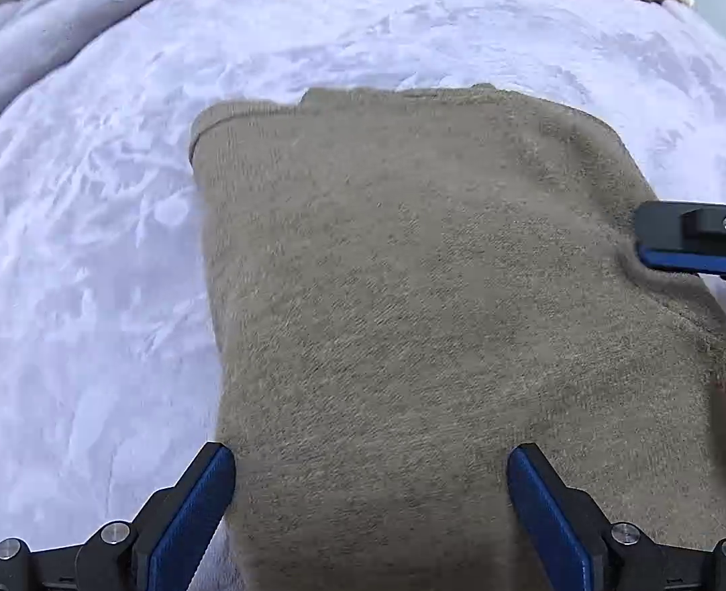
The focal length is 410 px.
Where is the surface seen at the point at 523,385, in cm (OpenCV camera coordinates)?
(4.7, 2.5, 11.2)

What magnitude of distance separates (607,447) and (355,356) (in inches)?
3.23

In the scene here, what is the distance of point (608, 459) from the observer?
0.334 feet

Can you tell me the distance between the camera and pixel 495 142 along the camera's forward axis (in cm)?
17.0

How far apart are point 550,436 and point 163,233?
0.619 ft

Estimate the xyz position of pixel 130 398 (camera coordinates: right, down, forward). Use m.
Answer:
(-0.097, 0.040, 0.148)

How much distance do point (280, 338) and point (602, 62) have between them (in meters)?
0.346

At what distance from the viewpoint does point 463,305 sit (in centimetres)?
12.3

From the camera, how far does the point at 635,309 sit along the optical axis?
12.5 centimetres

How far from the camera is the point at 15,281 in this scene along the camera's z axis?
0.177 m

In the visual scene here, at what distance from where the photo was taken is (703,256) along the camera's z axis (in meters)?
0.110

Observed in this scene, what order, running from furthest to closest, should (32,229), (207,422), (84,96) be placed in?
(84,96) → (32,229) → (207,422)

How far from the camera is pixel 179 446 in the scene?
0.450ft

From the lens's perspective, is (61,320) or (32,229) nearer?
(61,320)

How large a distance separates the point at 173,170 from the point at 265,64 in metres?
0.109

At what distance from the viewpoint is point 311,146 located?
0.168m

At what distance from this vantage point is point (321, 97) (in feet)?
0.650

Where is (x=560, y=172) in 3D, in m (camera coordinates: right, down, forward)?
(0.085, -0.055, 0.160)

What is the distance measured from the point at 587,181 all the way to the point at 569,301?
69 millimetres

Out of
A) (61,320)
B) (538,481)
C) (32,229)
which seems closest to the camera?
(538,481)

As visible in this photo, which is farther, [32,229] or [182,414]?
[32,229]

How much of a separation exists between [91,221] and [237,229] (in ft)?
0.384

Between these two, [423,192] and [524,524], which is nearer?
[524,524]
